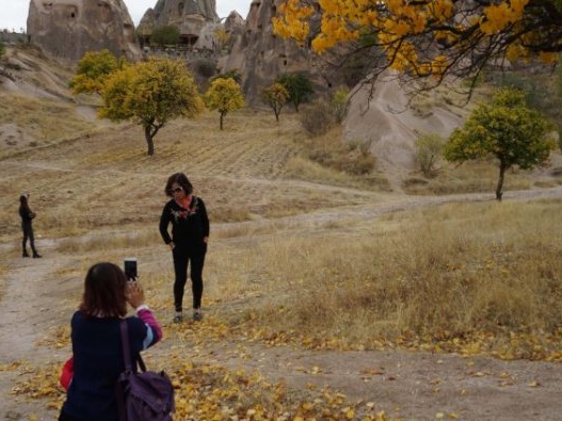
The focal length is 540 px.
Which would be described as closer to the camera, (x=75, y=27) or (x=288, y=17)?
(x=288, y=17)

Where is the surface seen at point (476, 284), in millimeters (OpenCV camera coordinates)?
(2483, 938, 6977)

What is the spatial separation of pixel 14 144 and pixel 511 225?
33876mm

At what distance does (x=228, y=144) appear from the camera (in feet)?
129

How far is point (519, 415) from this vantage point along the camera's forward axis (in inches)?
159

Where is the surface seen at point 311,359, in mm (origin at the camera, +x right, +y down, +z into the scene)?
(319, 1549, 5614)

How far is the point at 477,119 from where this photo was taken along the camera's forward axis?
20.8 m

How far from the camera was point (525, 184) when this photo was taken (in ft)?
88.8

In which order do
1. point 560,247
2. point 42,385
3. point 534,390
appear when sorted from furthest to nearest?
point 560,247, point 42,385, point 534,390

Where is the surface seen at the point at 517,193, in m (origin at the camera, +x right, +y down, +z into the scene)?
(10.66, -0.77, 24.76)

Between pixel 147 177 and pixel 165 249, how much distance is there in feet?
44.3

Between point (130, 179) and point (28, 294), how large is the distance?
1695 centimetres

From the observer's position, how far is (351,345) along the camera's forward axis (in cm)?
589

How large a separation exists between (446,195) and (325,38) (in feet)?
73.7

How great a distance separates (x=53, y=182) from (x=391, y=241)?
69.7ft

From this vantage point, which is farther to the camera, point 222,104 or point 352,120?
point 222,104

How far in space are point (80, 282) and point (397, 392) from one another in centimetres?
869

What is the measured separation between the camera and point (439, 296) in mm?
6714

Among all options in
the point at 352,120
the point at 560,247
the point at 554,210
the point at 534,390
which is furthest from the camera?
the point at 352,120

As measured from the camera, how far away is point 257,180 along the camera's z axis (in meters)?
27.9

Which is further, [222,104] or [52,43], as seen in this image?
[52,43]

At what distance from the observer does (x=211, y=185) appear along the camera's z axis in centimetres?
2590

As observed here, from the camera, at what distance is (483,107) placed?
20.9 meters
